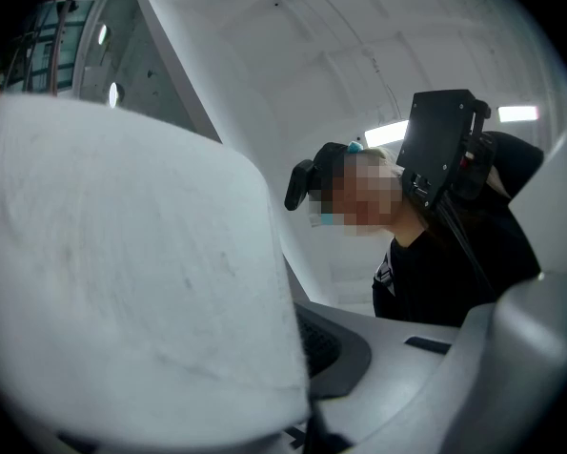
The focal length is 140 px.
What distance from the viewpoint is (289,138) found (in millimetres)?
2203

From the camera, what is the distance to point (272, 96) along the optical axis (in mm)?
1894

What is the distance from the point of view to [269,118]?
206.2cm

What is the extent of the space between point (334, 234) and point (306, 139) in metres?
1.719

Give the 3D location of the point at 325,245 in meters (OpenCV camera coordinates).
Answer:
(0.816, 0.362, 2.726)

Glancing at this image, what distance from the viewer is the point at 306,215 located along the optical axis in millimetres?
2611

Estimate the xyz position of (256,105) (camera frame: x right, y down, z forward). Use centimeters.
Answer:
(-42.1, -195.8, 188.9)

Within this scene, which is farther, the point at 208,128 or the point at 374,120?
the point at 374,120

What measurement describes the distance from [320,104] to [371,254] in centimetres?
277.5

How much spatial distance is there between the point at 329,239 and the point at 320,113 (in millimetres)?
2175

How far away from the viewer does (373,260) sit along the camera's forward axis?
257.9cm

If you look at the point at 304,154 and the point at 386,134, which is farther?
the point at 304,154

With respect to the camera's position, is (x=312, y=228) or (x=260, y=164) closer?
(x=260, y=164)

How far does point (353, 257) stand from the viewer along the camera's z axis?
8.770 feet

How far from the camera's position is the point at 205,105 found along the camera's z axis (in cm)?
102.2

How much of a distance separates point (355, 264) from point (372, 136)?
2.351 metres

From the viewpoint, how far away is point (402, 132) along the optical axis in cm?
107.1

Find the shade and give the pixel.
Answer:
[119, 270]
